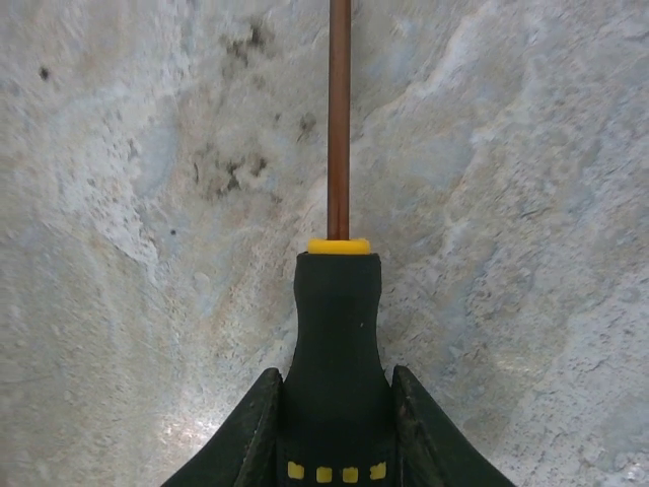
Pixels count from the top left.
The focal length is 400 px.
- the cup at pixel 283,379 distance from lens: cup not found
- the point at 231,283 z distance from camera: 104 mm
- the tabletop at pixel 193,431 range from camera: 108 mm
